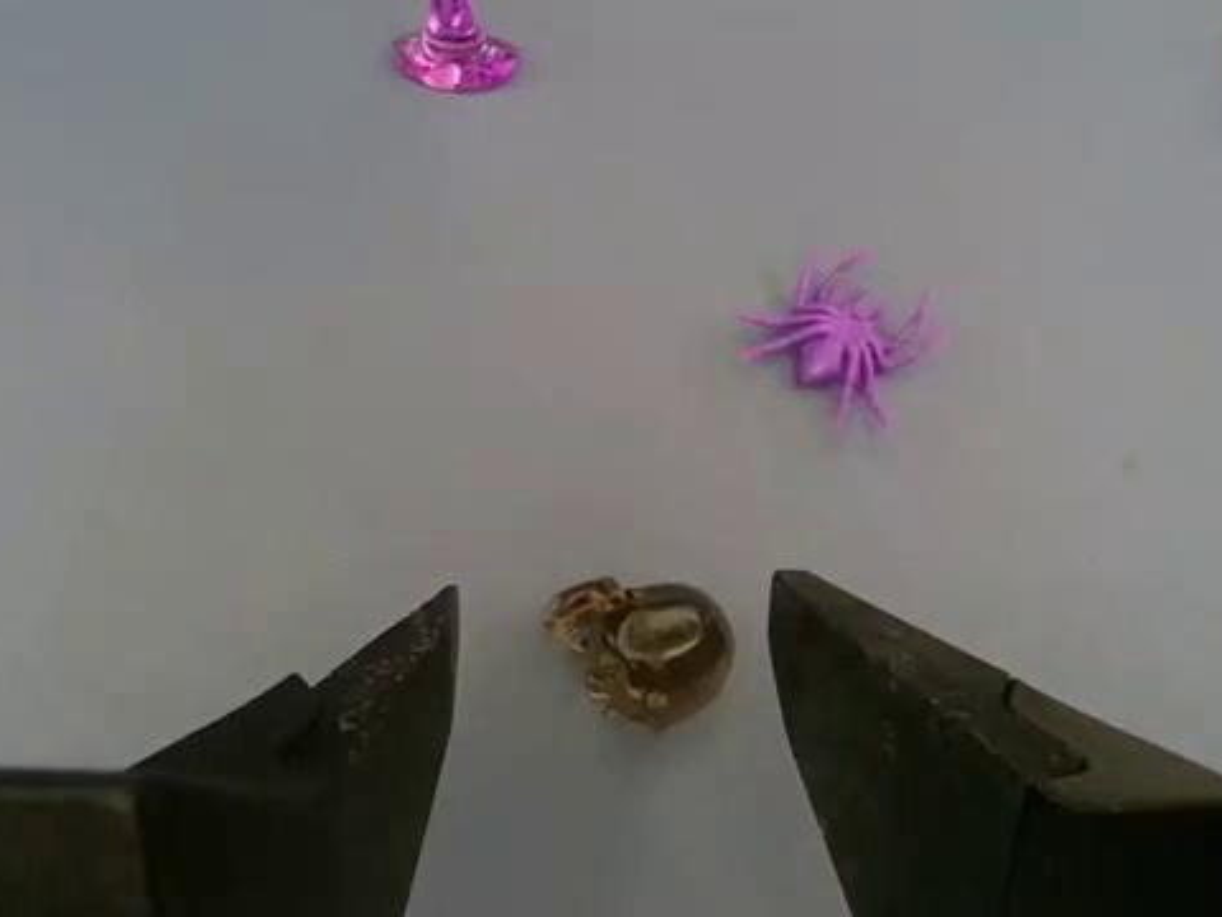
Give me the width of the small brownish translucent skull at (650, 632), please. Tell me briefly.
Roughly 2.1 cm.

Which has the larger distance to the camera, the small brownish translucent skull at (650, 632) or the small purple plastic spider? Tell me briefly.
The small purple plastic spider is further away.

